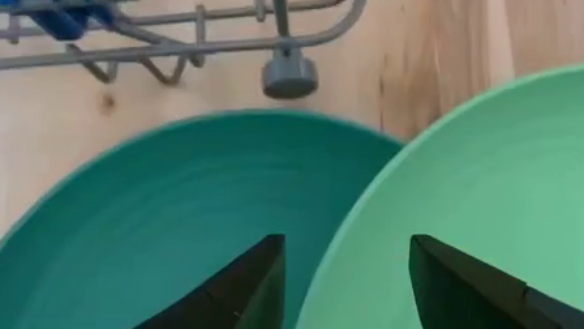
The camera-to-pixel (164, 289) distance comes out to 0.203m.
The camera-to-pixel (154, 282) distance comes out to 0.204m.
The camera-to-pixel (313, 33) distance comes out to 0.233m.
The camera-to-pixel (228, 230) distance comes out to 0.209m.
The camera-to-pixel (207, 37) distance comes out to 0.231m.
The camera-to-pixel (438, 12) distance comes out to 0.238m.
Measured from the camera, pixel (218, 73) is 0.226m away.
